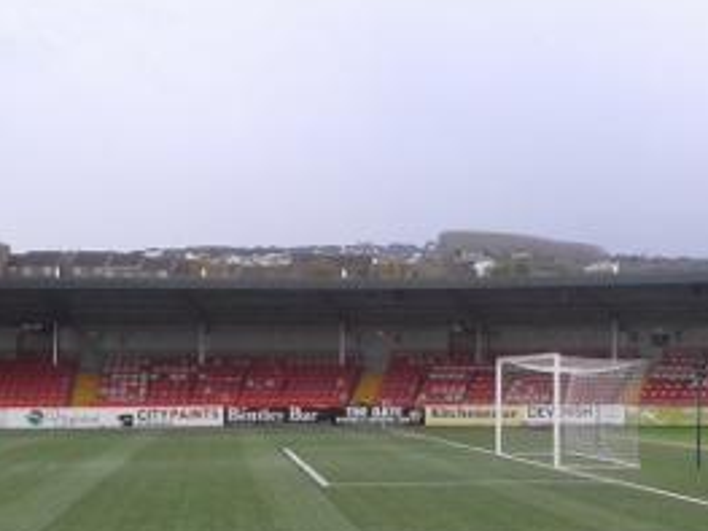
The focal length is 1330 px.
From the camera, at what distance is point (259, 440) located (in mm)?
41848

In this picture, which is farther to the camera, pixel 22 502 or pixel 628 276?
pixel 628 276

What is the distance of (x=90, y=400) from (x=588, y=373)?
3295 centimetres

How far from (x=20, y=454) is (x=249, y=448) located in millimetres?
5906

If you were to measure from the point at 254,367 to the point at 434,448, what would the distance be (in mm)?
32216

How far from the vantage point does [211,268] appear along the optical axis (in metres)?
81.3

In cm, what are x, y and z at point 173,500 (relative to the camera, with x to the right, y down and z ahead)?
(-248, 326, 1871)

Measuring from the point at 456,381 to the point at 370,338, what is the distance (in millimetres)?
6652

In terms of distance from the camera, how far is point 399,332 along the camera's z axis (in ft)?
224

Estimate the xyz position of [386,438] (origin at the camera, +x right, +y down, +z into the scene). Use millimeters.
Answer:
(1047, 5569, 42915)

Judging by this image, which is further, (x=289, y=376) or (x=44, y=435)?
(x=289, y=376)

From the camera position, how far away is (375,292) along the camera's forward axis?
62.7 metres

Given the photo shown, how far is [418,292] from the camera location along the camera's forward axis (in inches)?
2483

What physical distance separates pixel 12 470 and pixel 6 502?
775cm

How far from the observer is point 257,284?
61544 millimetres

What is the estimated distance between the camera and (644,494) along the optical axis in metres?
19.3

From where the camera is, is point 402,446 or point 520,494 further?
point 402,446

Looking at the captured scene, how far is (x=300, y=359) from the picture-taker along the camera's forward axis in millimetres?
67799

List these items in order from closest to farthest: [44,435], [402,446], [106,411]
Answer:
[402,446]
[44,435]
[106,411]

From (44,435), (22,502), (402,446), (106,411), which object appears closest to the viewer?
(22,502)

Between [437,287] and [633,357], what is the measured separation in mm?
10875

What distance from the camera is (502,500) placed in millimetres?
18381

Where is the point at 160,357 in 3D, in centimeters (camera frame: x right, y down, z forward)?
(-956, 460, 6763)
